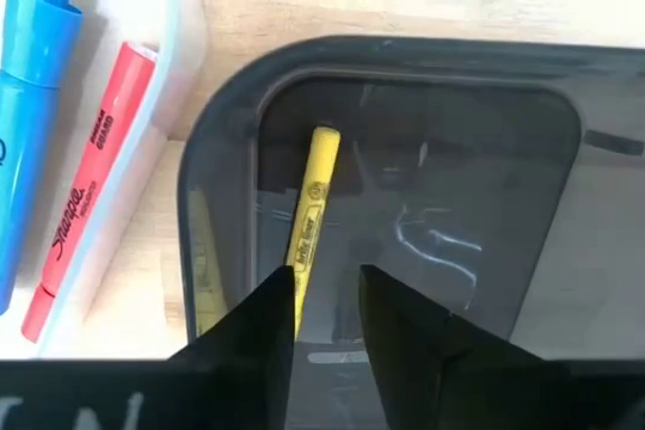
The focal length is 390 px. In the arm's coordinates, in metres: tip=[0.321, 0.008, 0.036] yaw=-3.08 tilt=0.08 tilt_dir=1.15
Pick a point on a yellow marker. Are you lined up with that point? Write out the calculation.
Yellow marker: pixel (309, 227)
Spot straight below the gripper: (325, 217)
Gap right in the picture ≈ -0.006 m
Gap up in the picture ≈ 0.001 m
Picture right, in the arm's axes = (cos(yaw), sin(yaw)) = (cos(-3.08), sin(-3.08)) = (-0.998, -0.062)
Picture up, in the arm's axes = (-sin(yaw), cos(yaw)) = (0.062, -0.998)
Move = gap right * picture right + gap up * picture up = -0.006 * (-0.998, -0.062) + 0.001 * (0.062, -0.998) = (0.006, -0.001) m
Goal = tip + move = (0.321, 0.008) + (0.006, -0.001) = (0.327, 0.007) m
Distance to move = sqrt(0.006^2 + (-0.001)^2) = 0.006 m
Lined up (within 0.02 m)? 0.006 < 0.02, so yes
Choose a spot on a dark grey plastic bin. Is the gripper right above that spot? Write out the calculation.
Dark grey plastic bin: pixel (530, 179)
Spot straight below the gripper: (325, 217)
Gap right in the picture ≈ 0.080 m
Gap up in the picture ≈ 0.015 m
Picture right, in the arm's axes = (cos(yaw), sin(yaw)) = (cos(-3.08), sin(-3.08)) = (-0.998, -0.062)
Picture up, in the arm's axes = (-sin(yaw), cos(yaw)) = (0.062, -0.998)
Move = gap right * picture right + gap up * picture up = 0.080 * (-0.998, -0.062) + 0.015 * (0.062, -0.998) = (-0.079, -0.020) m
Goal = tip + move = (0.321, 0.008) + (-0.079, -0.020) = (0.242, -0.012) m
Distance to move = sqrt((-0.079)^2 + (-0.020)^2) = 0.081 m
Lined up (within 0.02 m)? 0.081 >= 0.02, so no
